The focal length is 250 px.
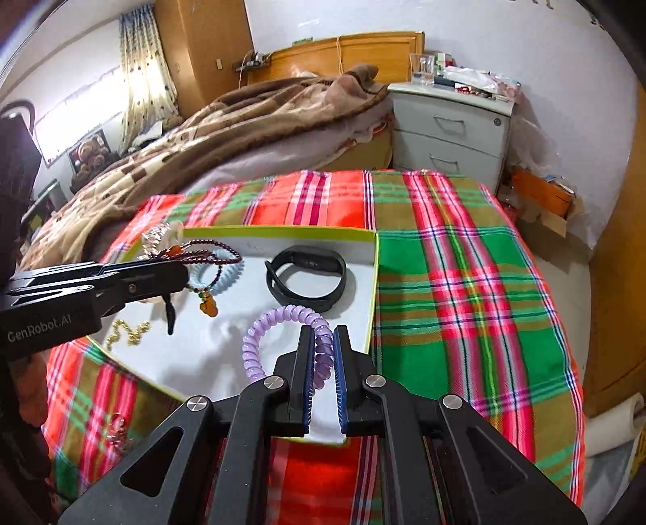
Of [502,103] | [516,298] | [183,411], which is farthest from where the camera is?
[502,103]

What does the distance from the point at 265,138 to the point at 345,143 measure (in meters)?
0.26

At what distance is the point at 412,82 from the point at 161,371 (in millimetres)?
933

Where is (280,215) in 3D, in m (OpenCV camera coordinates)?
(-0.044, -0.061, 0.263)

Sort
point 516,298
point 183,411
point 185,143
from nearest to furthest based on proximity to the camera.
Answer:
point 183,411, point 516,298, point 185,143

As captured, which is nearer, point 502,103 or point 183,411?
point 183,411

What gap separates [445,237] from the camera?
0.21 meters

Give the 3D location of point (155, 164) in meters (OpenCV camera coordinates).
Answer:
(-0.582, -0.373, 0.671)

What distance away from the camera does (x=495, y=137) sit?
1.653ft

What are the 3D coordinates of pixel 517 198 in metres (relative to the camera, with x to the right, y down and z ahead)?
(0.732, -0.272, 0.684)

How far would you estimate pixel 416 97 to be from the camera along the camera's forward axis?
58.6 cm

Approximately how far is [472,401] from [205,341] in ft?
0.64

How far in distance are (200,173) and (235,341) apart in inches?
18.44

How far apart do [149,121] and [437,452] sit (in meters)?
2.79

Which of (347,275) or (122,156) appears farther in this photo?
(122,156)

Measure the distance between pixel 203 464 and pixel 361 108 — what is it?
781 millimetres

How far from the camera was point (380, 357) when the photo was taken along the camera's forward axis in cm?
15.3

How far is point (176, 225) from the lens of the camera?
216mm

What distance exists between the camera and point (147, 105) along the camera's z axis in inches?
60.84

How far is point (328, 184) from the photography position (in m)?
0.29

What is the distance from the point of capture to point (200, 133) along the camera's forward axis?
0.85 metres

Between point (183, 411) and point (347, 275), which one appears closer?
point (183, 411)

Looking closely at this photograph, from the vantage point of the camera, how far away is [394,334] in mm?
162
